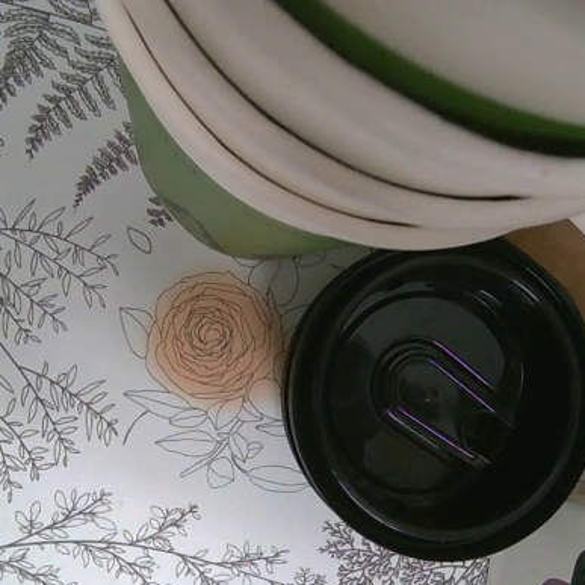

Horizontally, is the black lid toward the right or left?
Right.
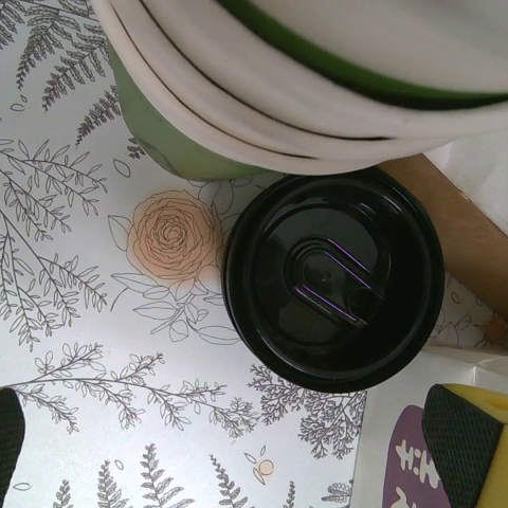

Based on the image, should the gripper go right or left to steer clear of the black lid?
Left.
